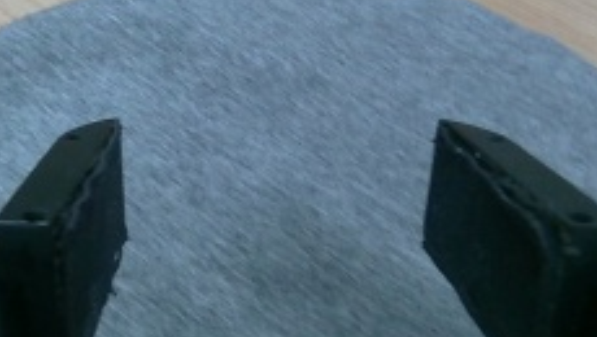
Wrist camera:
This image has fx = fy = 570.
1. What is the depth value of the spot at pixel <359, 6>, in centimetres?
The camera is 17cm from the spot at pixel <359, 6>.
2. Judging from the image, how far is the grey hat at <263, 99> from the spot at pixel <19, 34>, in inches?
Roughly 3in in a straight line.
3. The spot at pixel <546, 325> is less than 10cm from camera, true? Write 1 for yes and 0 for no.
1
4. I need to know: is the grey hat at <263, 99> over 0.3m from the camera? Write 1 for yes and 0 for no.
0
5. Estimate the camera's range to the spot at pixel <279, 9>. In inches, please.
Around 7in.
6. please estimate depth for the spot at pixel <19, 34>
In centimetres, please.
15cm.
